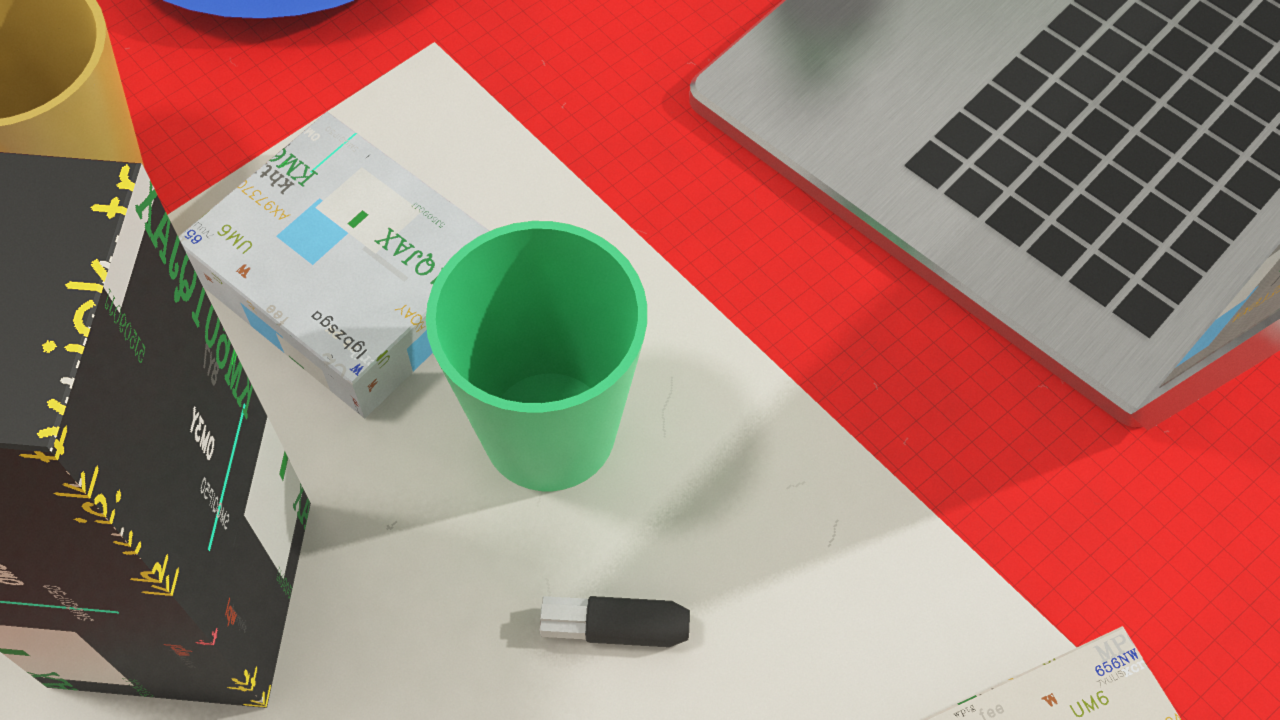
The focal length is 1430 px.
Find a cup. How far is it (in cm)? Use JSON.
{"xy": [540, 346], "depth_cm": 49.8}
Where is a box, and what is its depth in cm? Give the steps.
Position in the image: (333, 259)
Edges: (269, 339), (406, 170)
Apparent span = sqrt((406 - 269)^2 + (339 - 170)^2) = 218 px
Actual span ≈ 7.9 cm
Depth = focal length * actual span / apparent span = 1430 * 7.9 / 218 = 51.8 cm
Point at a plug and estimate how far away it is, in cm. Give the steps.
Position in the image: (615, 620)
Edges: (540, 616), (689, 625)
Apparent span = sqrt((689 - 540)^2 + (625 - 616)^2) = 149 px
Actual span ≈ 4.8 cm
Depth = focal length * actual span / apparent span = 1430 * 4.8 / 149 = 46.1 cm
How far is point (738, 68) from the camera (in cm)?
56.9
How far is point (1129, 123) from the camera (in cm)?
55.8
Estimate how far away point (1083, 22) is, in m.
0.581
